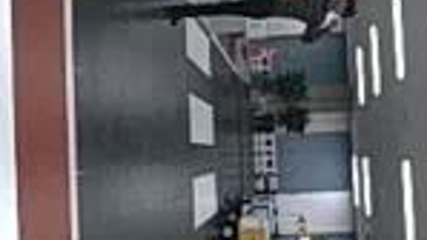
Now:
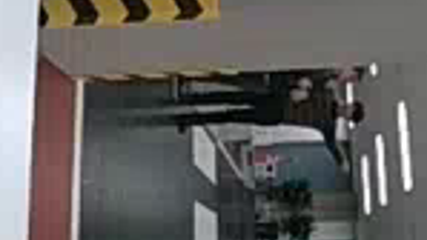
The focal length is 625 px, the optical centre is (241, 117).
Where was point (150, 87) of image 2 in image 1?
out of view
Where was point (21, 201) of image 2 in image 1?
[4, 44]
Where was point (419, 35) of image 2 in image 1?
out of view
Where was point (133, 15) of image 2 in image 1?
out of view
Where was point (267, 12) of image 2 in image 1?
out of view
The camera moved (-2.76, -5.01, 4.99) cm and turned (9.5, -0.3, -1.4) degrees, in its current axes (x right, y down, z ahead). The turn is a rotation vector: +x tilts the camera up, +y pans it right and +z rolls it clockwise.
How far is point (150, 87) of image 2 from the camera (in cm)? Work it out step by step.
Match in image 1: out of view, so can't triangulate
Depth by eye ≈ 480.7 cm
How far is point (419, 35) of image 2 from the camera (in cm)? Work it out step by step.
Match in image 1: out of view, so can't triangulate
Depth by eye ≈ 252.2 cm
